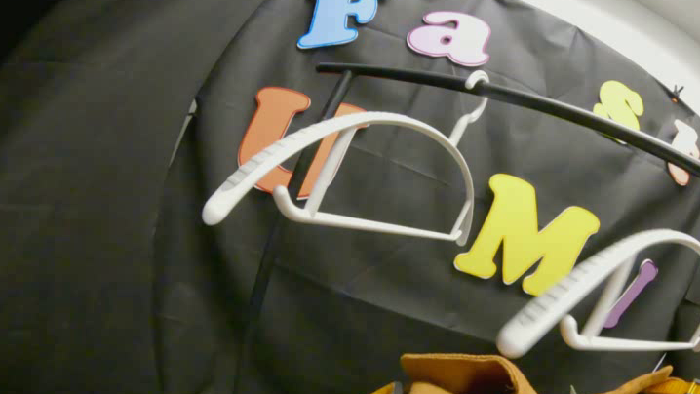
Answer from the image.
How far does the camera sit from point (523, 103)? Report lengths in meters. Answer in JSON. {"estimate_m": 0.219}
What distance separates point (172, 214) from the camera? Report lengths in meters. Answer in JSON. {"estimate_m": 0.700}
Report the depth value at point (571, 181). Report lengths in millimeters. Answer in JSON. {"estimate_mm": 604}
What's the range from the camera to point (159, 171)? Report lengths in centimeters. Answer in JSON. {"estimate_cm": 64.1}
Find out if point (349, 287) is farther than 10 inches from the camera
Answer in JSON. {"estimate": true}
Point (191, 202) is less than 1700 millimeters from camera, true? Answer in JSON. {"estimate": true}
